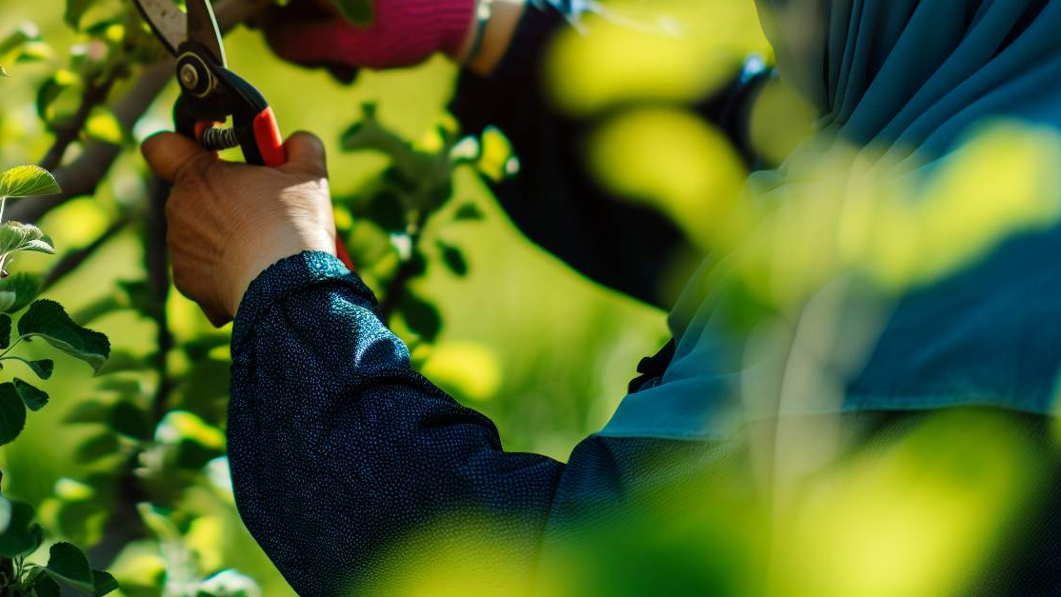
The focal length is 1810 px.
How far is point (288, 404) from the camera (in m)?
0.80
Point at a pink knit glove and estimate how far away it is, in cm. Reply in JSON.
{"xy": [398, 5], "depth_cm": 111.8}
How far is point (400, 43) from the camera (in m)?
1.12
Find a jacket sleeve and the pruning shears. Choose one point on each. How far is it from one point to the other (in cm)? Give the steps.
Jacket sleeve: pixel (562, 155), depth ≈ 115.2 cm
Pruning shears: pixel (204, 67), depth ≈ 89.5 cm
Gap across the image ≈ 21.8 cm
Depth gap = 115.2 - 89.5 = 25.7 cm
Total distance = √(gap across the image² + depth gap²) = √(21.8² + 25.7²) = 33.7 cm
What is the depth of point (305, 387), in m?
0.79
